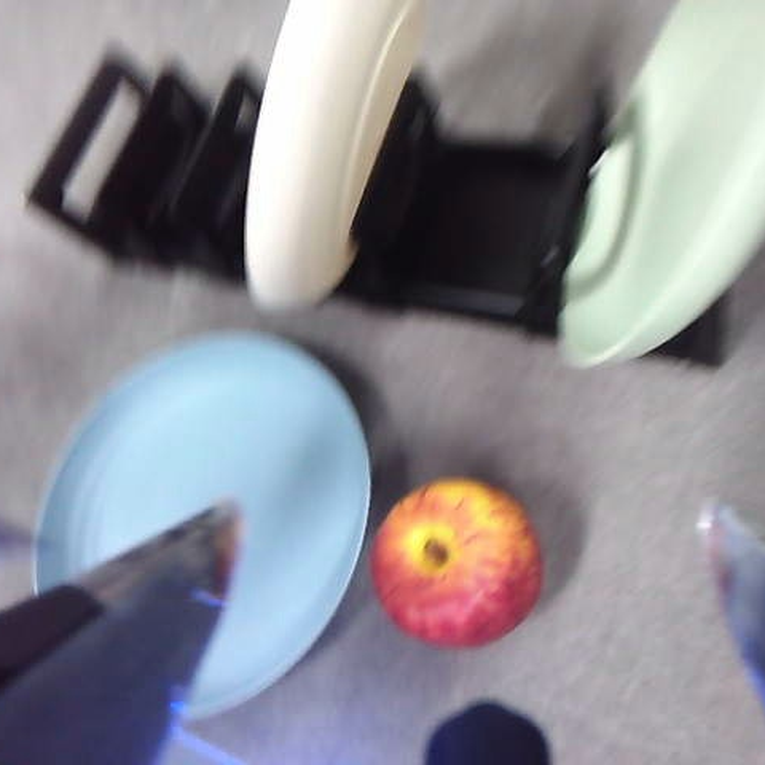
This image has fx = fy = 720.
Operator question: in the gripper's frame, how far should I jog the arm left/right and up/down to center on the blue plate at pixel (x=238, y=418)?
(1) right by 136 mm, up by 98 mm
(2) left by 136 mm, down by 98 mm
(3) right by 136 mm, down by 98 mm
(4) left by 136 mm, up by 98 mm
2
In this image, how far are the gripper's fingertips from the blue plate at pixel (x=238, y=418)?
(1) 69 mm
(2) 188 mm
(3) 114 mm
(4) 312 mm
4
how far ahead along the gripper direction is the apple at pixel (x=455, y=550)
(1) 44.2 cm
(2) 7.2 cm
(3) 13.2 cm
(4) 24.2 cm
3
